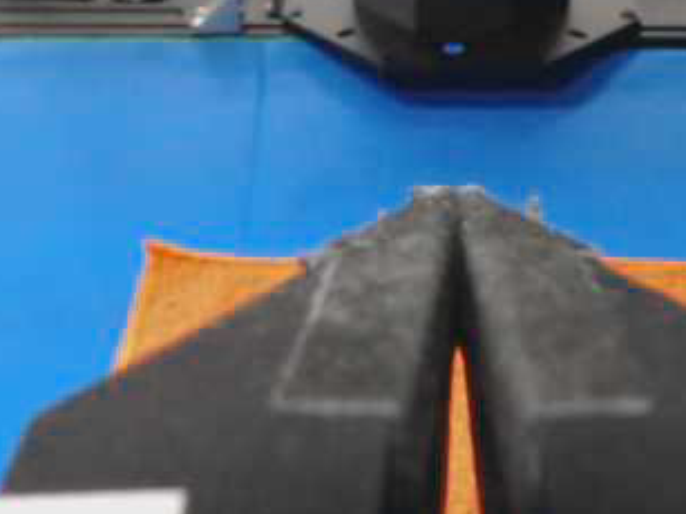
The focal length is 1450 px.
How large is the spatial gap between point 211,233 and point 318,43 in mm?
169

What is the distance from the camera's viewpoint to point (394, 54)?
2.391 ft

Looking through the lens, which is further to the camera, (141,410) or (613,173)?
(613,173)

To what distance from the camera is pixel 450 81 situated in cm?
72.5

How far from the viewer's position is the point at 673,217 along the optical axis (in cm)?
63.4

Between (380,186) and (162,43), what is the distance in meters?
0.188

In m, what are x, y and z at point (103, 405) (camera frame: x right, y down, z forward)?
(-0.015, 0.009, 0.093)

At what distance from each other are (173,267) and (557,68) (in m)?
0.242

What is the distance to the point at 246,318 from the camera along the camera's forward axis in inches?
4.37

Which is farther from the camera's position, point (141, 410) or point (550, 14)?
point (550, 14)

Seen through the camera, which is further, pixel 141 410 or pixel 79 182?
pixel 79 182

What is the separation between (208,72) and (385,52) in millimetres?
94

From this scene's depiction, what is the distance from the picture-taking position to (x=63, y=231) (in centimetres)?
64.0

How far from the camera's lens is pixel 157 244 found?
2.004 ft

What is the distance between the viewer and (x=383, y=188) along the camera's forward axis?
65.9 centimetres

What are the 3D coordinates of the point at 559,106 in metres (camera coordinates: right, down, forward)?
(0.108, -0.075, 0.715)

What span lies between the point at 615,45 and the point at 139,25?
0.260m

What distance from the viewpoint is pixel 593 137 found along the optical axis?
68.9 cm

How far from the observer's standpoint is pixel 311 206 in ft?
2.131

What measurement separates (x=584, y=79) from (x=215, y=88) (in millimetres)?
189

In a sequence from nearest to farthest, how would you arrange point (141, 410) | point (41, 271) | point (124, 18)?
point (141, 410) < point (41, 271) < point (124, 18)

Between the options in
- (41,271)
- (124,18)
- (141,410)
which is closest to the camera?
(141,410)

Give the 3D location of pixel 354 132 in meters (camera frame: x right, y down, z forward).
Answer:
(0.005, -0.060, 0.699)
